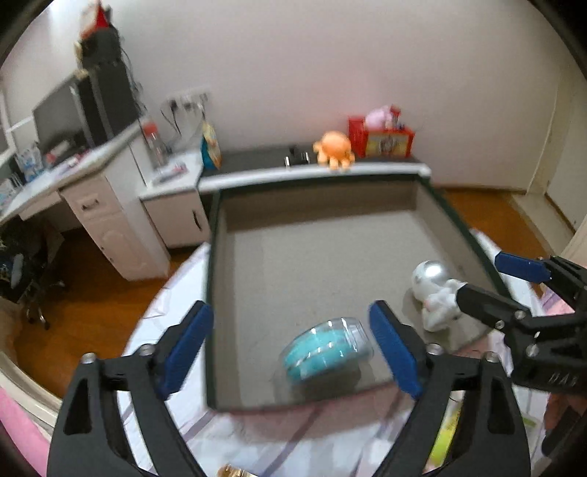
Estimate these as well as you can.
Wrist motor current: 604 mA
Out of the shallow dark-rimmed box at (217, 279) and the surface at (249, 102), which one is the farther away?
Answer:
The surface at (249, 102) is the more distant one.
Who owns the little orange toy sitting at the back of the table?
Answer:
I can't tell from the photo who owns the orange toy.
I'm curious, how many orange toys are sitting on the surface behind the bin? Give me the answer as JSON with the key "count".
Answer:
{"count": 1}
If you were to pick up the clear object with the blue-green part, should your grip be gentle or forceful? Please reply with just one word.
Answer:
Gentle
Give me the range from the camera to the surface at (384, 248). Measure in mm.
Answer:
255 millimetres.
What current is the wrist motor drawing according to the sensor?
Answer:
The wrist motor is drawing 604 mA.
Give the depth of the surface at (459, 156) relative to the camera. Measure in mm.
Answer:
Somewhere near 1323 millimetres.
